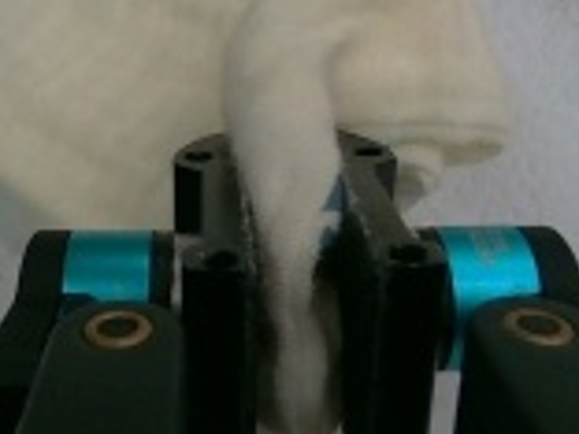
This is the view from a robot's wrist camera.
Query: Distance of the spot at column 272, row 194 from the lens (centimetres)?
Result: 9.2 centimeters.
Query: Estimate depth: the spot at column 521, row 38. (Unit: centimetres)
Result: 14.5 centimeters.
Query: Please determine how far apart the spot at column 38, row 294 and the spot at column 272, row 194 are. (Unit: centimetres)
Result: 2.8 centimeters.
Query: Checking: how far is the spot at column 102, row 372 from my camera right now (centimetres)?
Result: 6.2 centimeters.
Query: How far apart are the spot at column 102, row 372 and the spot at column 9, row 231 in real space, point to point (centimetres)?
Result: 7.8 centimeters.
Query: The spot at column 38, row 294 is how far from the camera (centimetres)?
Result: 8.0 centimeters.
Query: What's the distance to the spot at column 510, row 257 from the camera position (centimetres)?
Result: 8.4 centimeters.
Query: Which sits closer to the camera, the spot at column 9, row 231 or the spot at column 116, row 265, in this frame?
Result: The spot at column 116, row 265.
